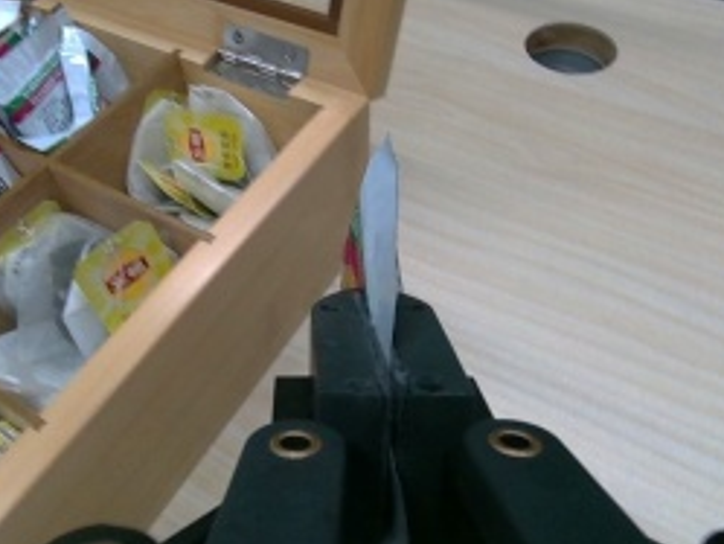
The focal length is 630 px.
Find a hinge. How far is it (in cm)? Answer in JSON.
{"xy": [263, 59], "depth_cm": 23.8}
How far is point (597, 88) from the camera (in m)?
0.33
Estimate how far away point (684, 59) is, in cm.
34.2
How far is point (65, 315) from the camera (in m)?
0.18
